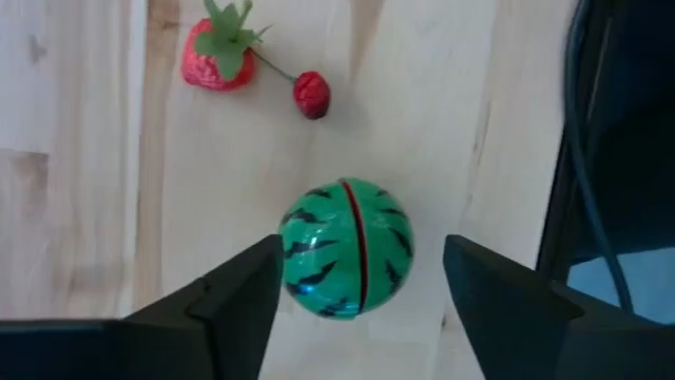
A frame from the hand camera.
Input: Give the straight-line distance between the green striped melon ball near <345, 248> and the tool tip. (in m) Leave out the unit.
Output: 0.020
